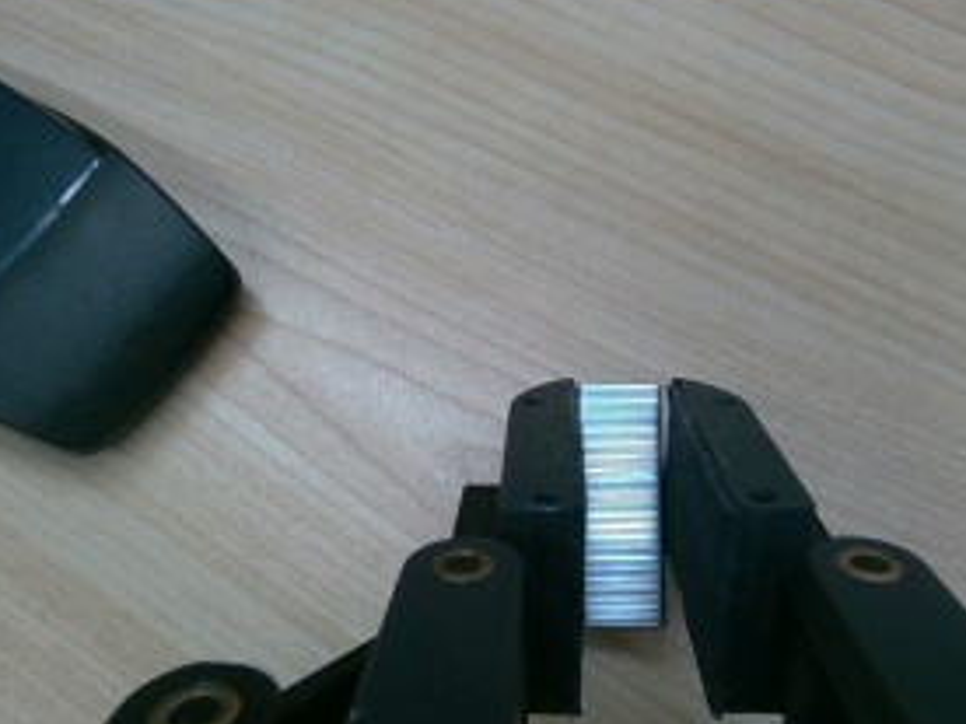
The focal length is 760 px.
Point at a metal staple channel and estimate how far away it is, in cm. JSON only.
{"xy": [617, 403], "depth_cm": 10.0}
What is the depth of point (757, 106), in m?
0.147
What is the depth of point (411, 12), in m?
0.156
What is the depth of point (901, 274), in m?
0.134
